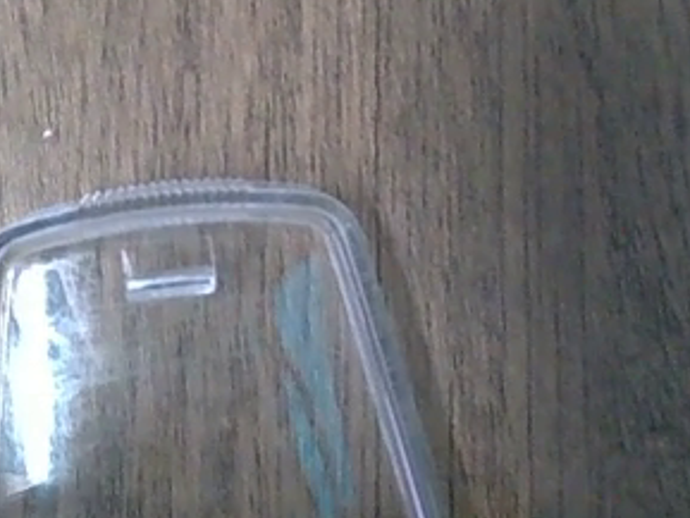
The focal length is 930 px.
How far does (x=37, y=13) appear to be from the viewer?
0.309 ft

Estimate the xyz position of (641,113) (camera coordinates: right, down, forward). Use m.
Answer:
(0.031, -0.016, 0.105)

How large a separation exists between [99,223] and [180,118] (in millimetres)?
14

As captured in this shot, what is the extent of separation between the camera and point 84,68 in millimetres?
95

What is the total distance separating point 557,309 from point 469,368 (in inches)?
0.44

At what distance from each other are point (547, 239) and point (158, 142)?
1.67 inches

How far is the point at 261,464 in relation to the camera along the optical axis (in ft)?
0.323

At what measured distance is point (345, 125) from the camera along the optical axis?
10.0 cm

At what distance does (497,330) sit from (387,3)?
0.120ft

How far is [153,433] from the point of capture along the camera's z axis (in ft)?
0.317

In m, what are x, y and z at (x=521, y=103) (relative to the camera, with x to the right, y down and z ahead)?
(0.018, -0.016, 0.103)

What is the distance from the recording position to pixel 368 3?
100mm

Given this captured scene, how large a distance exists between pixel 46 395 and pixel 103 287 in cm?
1.3

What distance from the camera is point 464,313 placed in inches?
4.02

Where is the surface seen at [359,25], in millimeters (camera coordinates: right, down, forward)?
(1, -25, 100)

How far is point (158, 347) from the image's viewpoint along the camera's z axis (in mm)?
97

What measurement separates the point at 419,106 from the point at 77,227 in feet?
0.126

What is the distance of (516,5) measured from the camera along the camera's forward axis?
103mm
